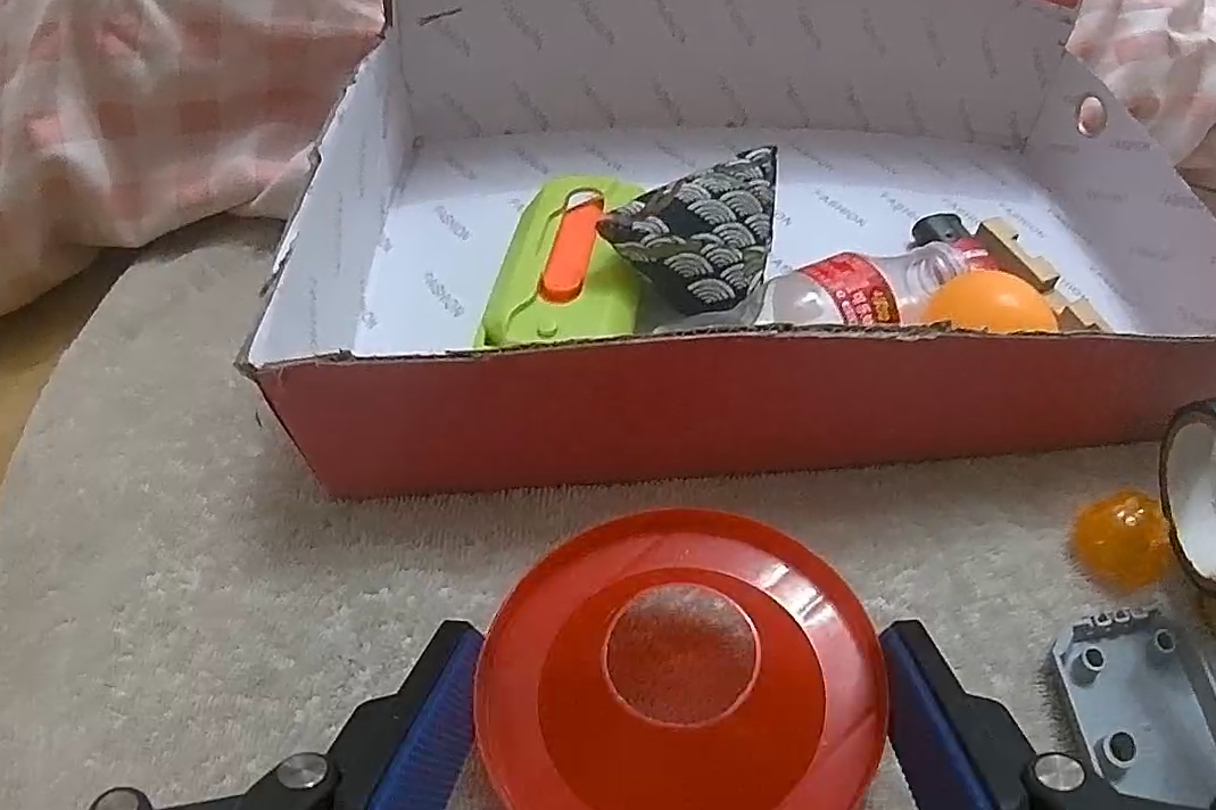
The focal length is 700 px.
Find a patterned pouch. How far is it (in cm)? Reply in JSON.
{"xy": [709, 238], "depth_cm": 17.1}
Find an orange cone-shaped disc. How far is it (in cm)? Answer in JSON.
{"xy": [681, 715], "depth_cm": 9.4}
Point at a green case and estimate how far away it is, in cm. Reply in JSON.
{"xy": [518, 288], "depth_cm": 17.3}
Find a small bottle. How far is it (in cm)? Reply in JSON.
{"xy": [844, 287], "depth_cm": 16.3}
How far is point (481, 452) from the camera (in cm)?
14.8
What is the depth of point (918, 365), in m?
0.139
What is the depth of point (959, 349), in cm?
13.7
